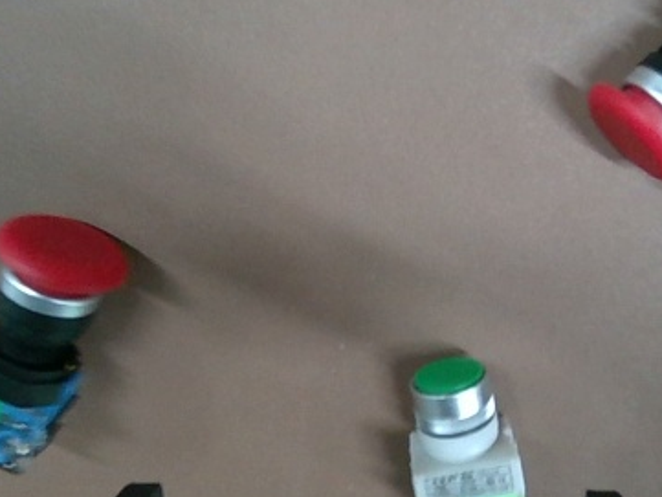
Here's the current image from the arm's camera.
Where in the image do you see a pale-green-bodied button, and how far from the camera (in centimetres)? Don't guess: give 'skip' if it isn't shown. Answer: 466,457, 22.9 centimeters
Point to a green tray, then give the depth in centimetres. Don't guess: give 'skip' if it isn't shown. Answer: skip
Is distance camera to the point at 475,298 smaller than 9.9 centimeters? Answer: no
